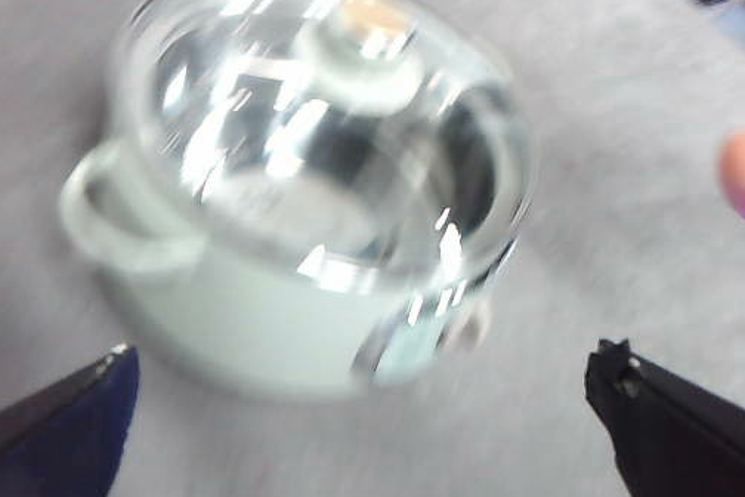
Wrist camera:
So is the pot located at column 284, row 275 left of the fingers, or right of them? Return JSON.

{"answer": "left"}

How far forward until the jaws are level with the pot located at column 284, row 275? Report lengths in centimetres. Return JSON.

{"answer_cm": 15.8}

